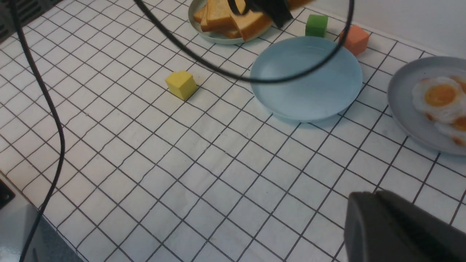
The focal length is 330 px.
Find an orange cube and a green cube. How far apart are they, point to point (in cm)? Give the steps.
Orange cube: pixel (356, 42), depth ≈ 57.2 cm
Green cube: pixel (318, 21), depth ≈ 60.9 cm
Offset across the image ≈ 7.7 cm
Depth offset = 60.9 - 57.2 = 3.7 cm
Straight-line distance = sqrt(offset across the image^2 + depth offset^2) = sqrt(7.7^2 + 3.7^2) = 8.5 cm
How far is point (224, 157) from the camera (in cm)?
51.9
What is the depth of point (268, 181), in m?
0.488
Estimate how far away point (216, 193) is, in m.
0.488
